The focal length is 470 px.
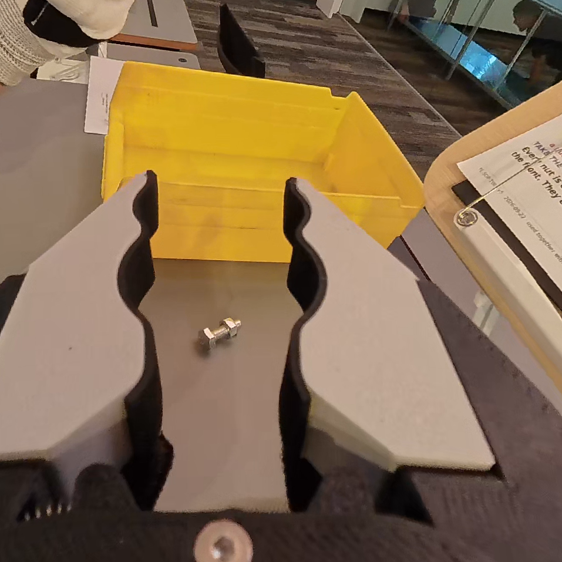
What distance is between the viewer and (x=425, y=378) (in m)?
0.08

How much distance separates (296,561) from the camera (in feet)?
0.17

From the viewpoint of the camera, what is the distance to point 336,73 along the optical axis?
386.8 cm

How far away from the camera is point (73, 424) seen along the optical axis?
0.07 m

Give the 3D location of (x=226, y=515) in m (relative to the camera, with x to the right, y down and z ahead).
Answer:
(-0.007, 0.026, 0.056)

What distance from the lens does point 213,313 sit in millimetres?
419

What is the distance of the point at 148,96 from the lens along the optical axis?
503 mm

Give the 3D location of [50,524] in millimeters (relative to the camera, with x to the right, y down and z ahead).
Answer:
(-26, 26, 52)

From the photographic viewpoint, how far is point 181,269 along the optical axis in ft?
1.45

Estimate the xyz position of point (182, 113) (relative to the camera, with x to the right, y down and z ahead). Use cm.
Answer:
(-12.0, -20.2, 52.9)

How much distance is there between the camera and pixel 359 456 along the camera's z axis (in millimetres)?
71

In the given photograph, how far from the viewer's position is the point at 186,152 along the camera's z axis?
56.5 centimetres
